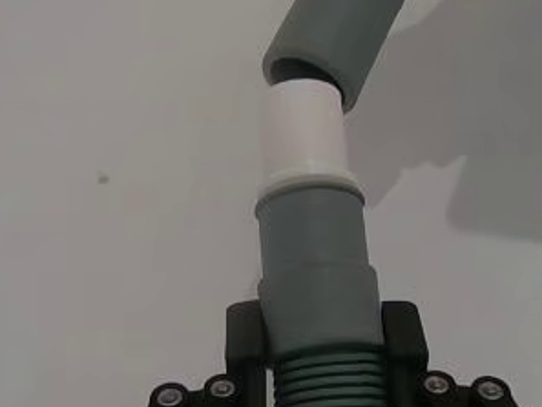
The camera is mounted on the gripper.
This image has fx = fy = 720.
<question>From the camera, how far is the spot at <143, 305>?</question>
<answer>roughly 30.6cm</answer>
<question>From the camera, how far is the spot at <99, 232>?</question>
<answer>roughly 33.4cm</answer>
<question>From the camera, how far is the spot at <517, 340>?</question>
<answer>roughly 24.3cm</answer>
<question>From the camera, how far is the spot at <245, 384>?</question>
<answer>roughly 14.8cm</answer>
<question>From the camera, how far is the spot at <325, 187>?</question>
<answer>roughly 16.3cm</answer>
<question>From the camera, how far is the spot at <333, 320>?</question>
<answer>roughly 15.0cm</answer>
